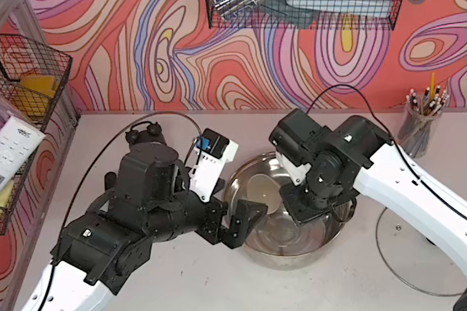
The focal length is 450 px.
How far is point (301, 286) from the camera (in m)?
0.913
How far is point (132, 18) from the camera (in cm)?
104.7
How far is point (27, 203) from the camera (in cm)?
104.7
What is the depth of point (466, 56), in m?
1.141
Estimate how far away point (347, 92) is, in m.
1.220
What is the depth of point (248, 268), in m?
0.932
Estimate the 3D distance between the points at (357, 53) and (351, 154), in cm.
66.1
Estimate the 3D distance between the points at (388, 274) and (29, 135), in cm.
72.2
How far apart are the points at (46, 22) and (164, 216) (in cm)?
71.9
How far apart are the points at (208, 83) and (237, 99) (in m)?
0.096
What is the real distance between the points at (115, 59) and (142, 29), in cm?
12.5
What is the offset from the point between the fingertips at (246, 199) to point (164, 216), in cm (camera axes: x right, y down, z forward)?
-9.6, 0.7, -13.7
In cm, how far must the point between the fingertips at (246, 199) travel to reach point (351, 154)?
21.8
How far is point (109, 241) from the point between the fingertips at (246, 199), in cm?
26.1
